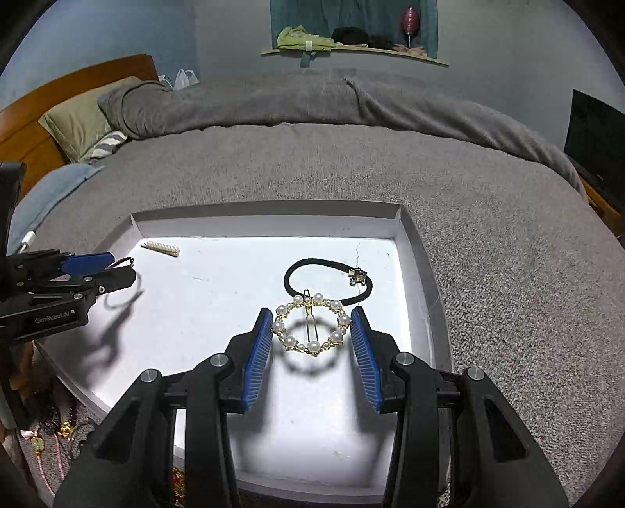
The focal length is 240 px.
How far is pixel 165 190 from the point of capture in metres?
0.33

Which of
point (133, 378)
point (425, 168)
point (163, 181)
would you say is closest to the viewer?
point (133, 378)

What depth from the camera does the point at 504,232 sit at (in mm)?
204

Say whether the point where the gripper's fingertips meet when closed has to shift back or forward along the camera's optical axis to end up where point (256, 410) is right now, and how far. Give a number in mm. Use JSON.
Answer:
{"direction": "back", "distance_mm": 22}

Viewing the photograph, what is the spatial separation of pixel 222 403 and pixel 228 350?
0.03m

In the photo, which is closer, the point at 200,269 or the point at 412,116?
the point at 200,269

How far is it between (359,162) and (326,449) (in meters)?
0.35

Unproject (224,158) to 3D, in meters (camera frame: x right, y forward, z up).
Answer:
(-0.157, 0.400, 0.181)

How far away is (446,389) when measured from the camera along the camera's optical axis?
0.06 metres

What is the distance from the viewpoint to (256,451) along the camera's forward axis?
0.09 meters

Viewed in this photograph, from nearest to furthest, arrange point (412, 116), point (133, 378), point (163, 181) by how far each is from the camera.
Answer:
point (133, 378) → point (163, 181) → point (412, 116)

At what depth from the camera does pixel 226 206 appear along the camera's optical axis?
8.05 inches

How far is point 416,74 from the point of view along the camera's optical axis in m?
1.46

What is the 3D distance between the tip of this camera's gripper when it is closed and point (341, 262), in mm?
66

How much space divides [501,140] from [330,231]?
1.986ft

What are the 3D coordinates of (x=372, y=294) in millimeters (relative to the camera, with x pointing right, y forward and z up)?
(43, 160, -26)

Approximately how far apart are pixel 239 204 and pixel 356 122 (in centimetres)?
46.1

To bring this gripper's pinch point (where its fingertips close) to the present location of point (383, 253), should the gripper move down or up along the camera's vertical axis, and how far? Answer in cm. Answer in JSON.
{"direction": "up", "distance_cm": 3.9}

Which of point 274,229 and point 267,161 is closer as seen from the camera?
point 274,229

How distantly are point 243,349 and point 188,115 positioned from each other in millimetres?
824

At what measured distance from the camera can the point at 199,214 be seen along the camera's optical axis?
0.21 m

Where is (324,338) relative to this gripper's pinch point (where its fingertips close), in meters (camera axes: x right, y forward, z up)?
(0.008, 0.007, -0.012)

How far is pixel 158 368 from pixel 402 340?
159mm

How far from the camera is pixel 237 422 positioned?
0.10 metres

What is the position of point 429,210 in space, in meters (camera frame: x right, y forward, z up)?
(0.131, 0.237, 0.050)

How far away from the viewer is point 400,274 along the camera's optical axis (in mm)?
170

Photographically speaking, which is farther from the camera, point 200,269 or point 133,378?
point 200,269
